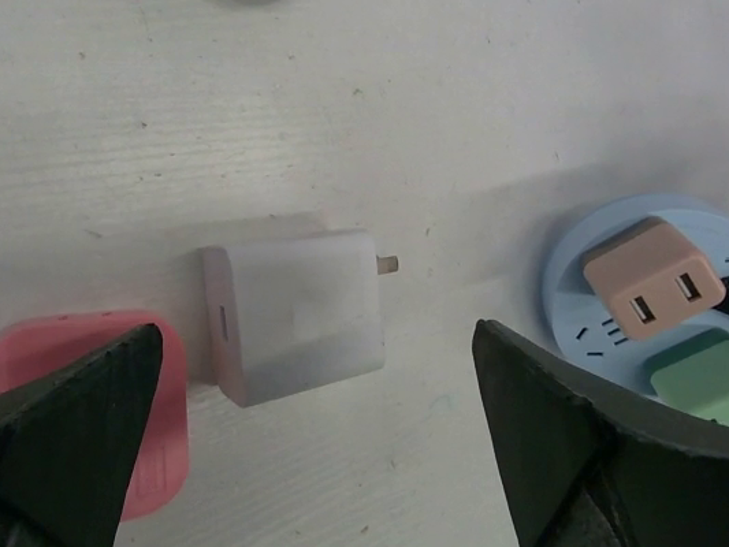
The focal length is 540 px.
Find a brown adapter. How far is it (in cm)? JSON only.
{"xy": [654, 279], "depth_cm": 20.2}
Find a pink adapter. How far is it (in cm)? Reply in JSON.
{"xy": [33, 348], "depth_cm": 15.1}
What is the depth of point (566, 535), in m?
0.090
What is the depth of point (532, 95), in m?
0.284
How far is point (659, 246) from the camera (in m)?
0.212
